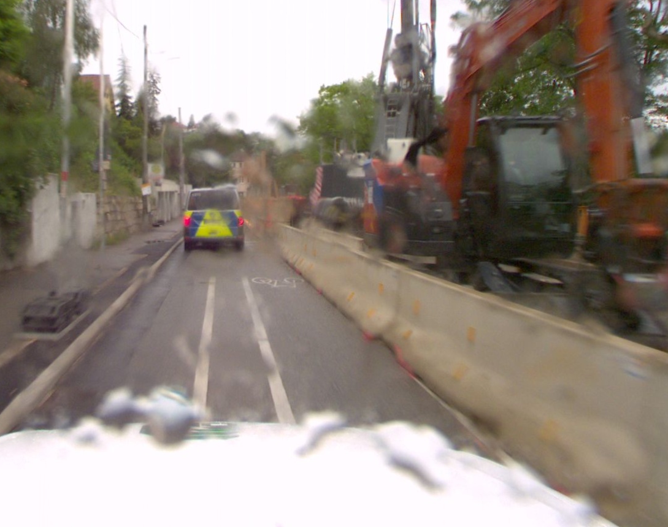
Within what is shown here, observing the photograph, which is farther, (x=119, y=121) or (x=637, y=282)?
(x=119, y=121)

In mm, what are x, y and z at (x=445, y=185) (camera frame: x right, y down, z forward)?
(1438, -1115, 9043)

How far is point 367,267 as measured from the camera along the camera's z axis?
26.4 feet

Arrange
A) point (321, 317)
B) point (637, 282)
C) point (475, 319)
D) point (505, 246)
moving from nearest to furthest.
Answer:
point (475, 319), point (637, 282), point (321, 317), point (505, 246)

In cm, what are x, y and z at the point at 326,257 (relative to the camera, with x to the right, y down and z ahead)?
(-24, -12, 1066)

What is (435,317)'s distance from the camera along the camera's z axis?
22.5ft

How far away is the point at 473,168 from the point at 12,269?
8.12 metres

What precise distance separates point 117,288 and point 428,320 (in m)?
5.42

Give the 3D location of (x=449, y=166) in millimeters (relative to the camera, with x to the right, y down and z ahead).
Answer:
(1491, -1356, 8915)

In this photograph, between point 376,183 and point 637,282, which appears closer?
point 637,282

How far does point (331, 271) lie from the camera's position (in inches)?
399

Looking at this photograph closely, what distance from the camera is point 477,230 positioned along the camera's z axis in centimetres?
883

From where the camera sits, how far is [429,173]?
9213mm

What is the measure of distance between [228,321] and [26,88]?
2533 cm

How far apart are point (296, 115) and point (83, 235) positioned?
115 feet

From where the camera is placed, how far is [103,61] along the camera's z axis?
37.3 ft

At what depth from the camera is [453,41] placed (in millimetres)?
7903

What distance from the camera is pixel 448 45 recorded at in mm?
7975

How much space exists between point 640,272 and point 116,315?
550cm

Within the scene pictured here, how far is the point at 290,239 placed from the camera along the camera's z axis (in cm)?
1526

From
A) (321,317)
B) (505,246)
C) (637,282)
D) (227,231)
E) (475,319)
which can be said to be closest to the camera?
(475,319)

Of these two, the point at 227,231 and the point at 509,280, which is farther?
the point at 227,231

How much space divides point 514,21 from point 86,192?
12987 millimetres
